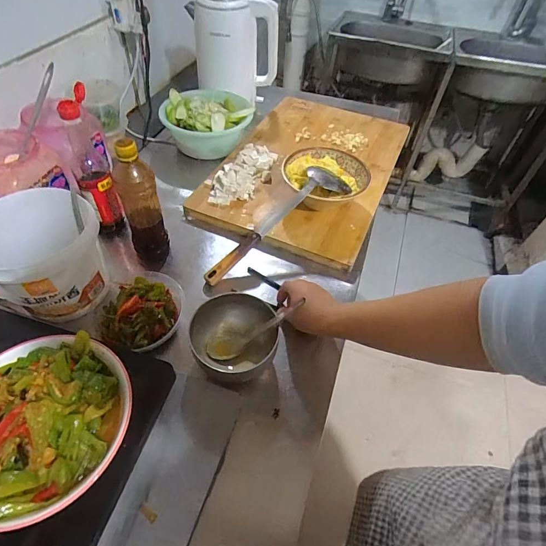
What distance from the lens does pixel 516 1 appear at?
1600 millimetres

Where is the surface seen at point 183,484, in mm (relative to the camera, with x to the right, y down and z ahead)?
(-109, 256, 417)

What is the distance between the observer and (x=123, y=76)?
3.047ft

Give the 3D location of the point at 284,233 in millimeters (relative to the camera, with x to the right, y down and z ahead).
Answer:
(20, -75, 677)

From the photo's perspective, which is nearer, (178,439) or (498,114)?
(178,439)

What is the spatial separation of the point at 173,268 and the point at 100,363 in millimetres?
277

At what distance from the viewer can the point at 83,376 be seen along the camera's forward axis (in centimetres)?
37.8

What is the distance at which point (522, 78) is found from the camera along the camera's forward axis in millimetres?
1497

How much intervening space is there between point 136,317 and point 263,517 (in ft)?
1.725

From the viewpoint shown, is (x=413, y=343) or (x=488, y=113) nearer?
(x=413, y=343)

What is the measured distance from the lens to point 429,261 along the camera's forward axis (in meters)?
1.803

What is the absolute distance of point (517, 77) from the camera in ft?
4.968

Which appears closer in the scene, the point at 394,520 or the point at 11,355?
the point at 11,355

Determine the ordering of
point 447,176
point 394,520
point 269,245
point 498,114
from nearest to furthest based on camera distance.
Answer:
point 394,520 → point 269,245 → point 498,114 → point 447,176

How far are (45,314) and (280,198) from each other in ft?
1.598

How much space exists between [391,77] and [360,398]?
4.396ft

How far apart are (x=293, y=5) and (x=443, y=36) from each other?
2.237 feet

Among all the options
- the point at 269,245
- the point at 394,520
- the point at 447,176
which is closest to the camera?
the point at 394,520

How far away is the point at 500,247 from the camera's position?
1746 millimetres

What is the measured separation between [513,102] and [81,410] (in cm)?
195.6

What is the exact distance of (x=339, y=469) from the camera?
117.6 centimetres

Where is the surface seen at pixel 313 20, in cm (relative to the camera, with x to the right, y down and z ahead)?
(18.2, -115.3, 166.0)

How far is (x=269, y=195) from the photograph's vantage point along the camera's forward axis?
0.758 metres
